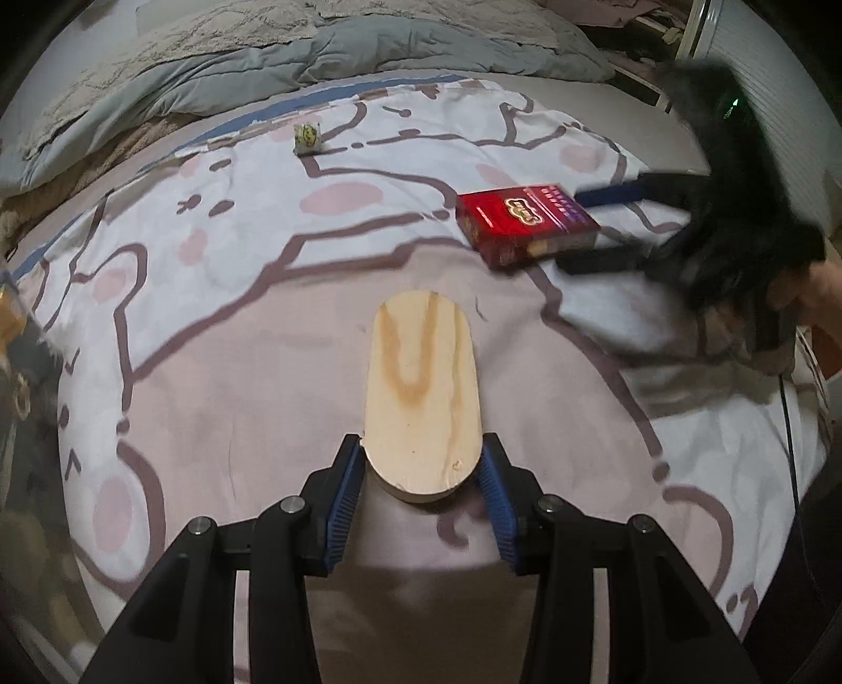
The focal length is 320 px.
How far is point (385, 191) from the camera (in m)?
0.225
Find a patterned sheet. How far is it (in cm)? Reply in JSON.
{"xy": [209, 305], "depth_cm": 16.7}
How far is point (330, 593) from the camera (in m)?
0.104
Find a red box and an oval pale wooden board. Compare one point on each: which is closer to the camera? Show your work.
Red box: at (513, 227), depth: about 17.0 cm
Oval pale wooden board: at (422, 442), depth: about 10.9 cm
Compare the depths: 10.9 < 17.0
Answer: oval pale wooden board
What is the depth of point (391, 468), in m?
0.103
